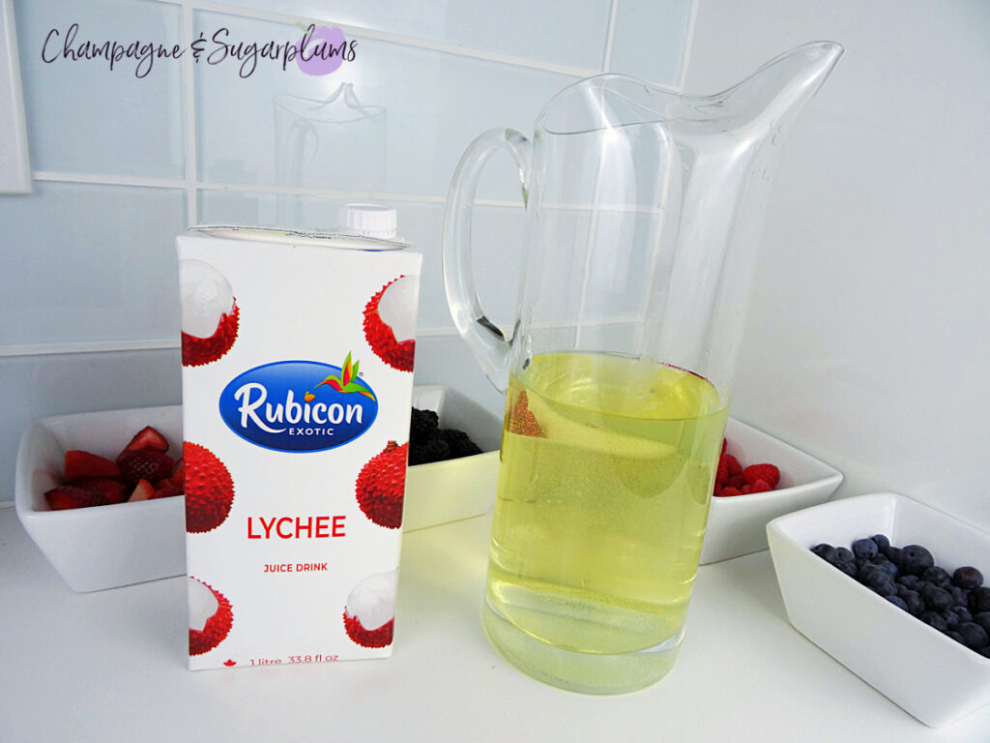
- closer: the juice carton or the sliced strawberry at (72, 497): The juice carton
- the glass pitcher distance to camera: 0.50 metres
- measured depth of pixel (573, 610): 0.50 metres
- lens-to-pixel (605, 578) distance: 0.49 metres
- estimated depth of pixel (788, 280): 0.73 metres
